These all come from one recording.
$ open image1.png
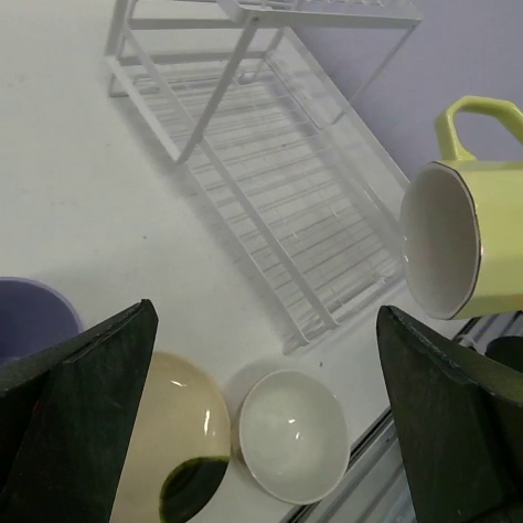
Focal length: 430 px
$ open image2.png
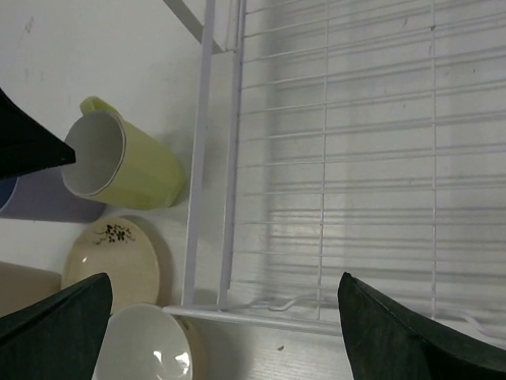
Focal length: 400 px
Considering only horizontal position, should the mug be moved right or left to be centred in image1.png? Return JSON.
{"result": "left"}
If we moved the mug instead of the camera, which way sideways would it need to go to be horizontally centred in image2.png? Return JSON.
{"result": "right"}
